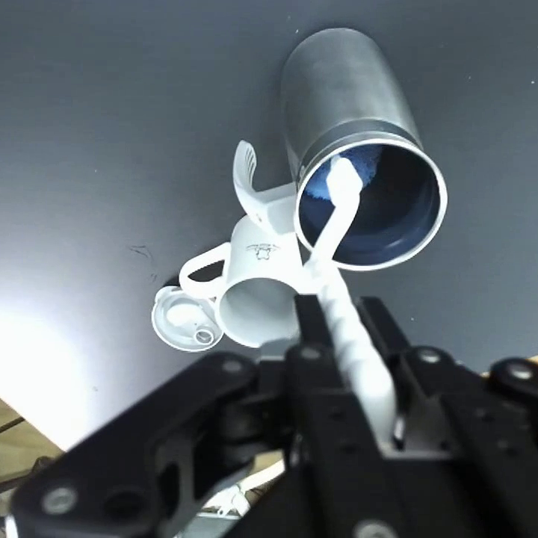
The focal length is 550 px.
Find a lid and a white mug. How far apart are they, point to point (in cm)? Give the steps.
Lid: at (183, 314), depth ~ 65.4 cm
White mug: at (253, 318), depth ~ 53.0 cm
Gap in the image plane ~ 8.1 cm
Depth gap = 65.4 - 53.0 = 12.4 cm
Straight-line distance = sqrt(gap in the image plane**2 + depth gap**2) = sqrt(8.1**2 + 12.4**2) = 14.8 cm
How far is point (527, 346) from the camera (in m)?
0.68
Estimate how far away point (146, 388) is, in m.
0.75
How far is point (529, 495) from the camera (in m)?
0.08
